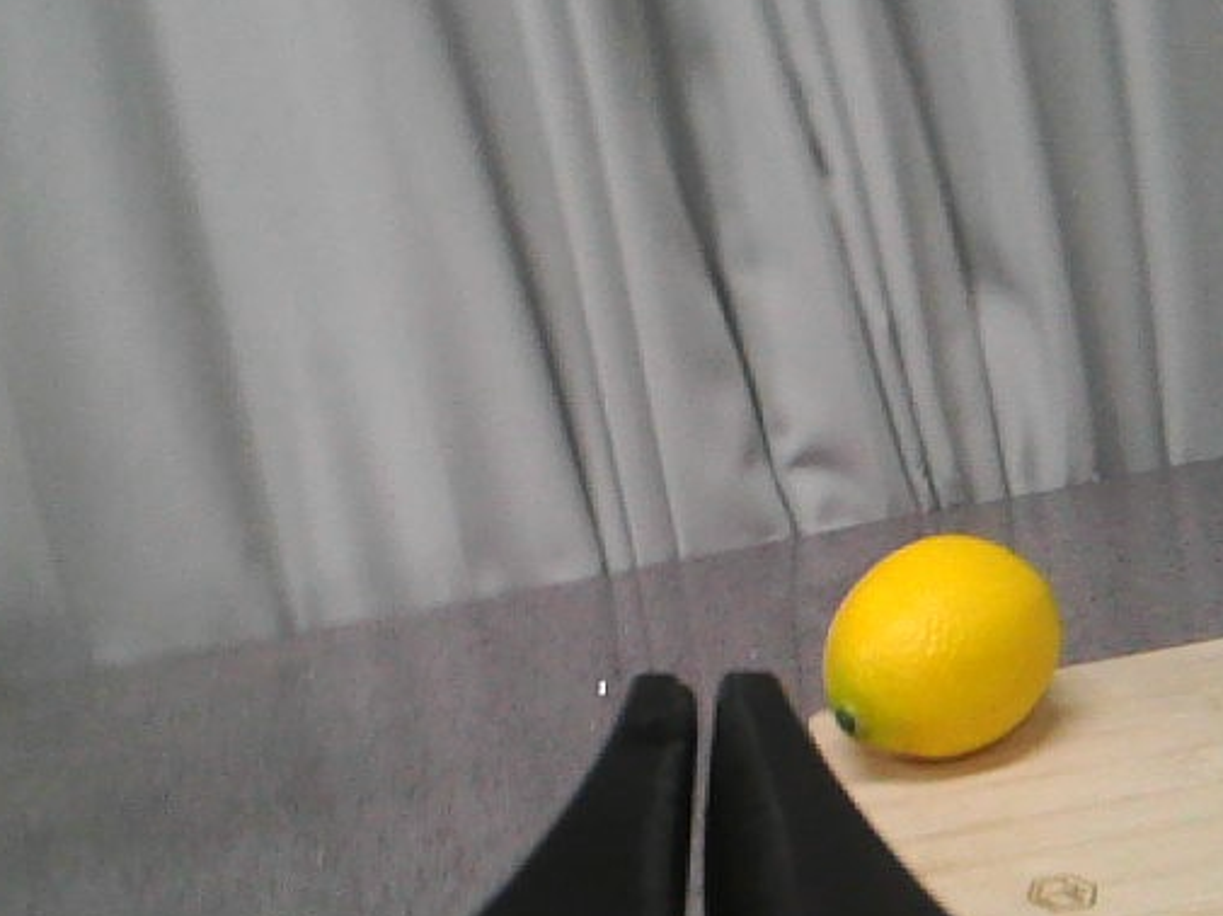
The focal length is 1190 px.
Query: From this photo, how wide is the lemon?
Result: 74 millimeters.
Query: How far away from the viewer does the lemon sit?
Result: 364 millimeters.
